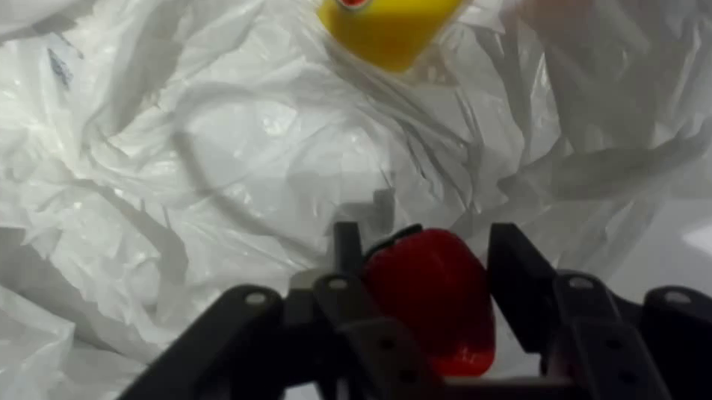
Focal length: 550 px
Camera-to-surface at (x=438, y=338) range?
15.6 cm
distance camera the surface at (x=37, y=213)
22.3 cm
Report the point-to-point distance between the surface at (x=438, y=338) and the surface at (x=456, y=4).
10.4 cm
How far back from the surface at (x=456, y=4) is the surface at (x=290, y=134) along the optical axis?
3.9 cm
